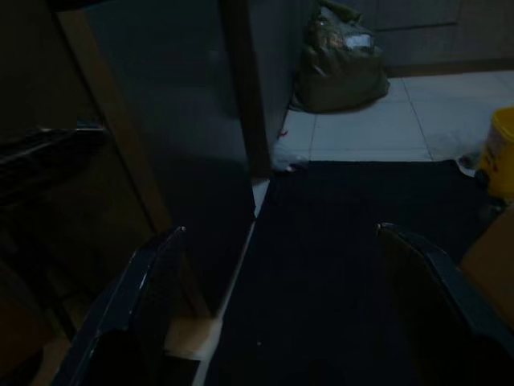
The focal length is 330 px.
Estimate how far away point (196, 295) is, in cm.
90.2
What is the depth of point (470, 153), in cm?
132.6
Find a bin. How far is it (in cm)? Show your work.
Position in the image: (496, 162)
Opposite edges: (496, 111), (496, 197)
Size in pixels = 197 - 111 = 86 px
Actual size ~ 30.4 cm
Distance from the camera = focal length * actual size / size in pixels = 330 * 30.4 / 86 = 116.7 cm
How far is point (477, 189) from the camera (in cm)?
121.0
